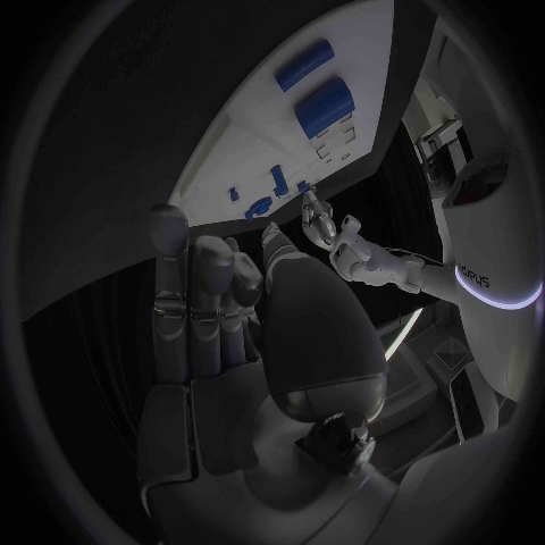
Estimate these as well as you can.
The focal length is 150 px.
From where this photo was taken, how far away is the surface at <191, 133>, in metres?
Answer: 0.115 metres
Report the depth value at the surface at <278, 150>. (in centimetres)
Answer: 17.8 centimetres
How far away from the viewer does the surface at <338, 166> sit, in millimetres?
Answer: 337 millimetres
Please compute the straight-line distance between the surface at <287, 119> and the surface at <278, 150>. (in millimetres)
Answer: 38 millimetres
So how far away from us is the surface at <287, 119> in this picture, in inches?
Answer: 5.6 inches
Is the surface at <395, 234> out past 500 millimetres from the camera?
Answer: Yes
